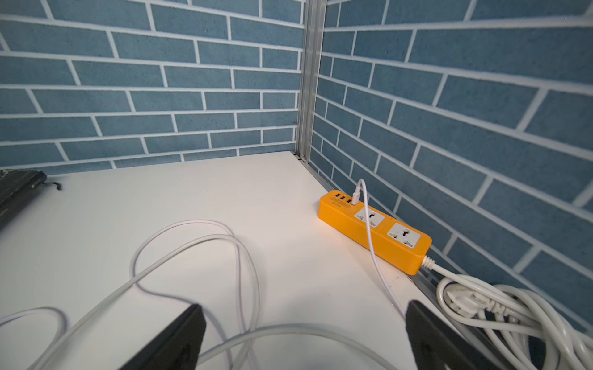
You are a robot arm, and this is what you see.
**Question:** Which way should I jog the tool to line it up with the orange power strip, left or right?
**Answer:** Right, no doubt.

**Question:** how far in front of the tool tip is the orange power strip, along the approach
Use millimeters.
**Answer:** Around 146 millimeters to go.

